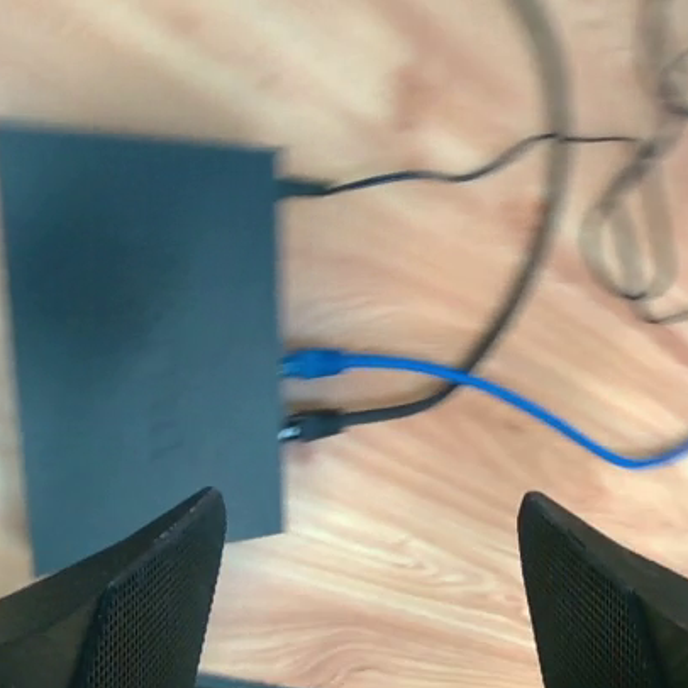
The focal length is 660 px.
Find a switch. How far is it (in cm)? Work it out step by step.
Location: (136, 321)
Edge pixels: (14, 349), (277, 323)
Apparent size = sqrt((277 - 14)^2 + (349 - 323)^2) = 264 px
Physical size ≈ 9.4 cm
Distance from the camera = focal length * physical size / apparent size = 660 * 9.4 / 264 = 23.5 cm
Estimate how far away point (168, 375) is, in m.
0.25
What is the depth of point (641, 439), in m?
0.42
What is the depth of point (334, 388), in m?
0.31
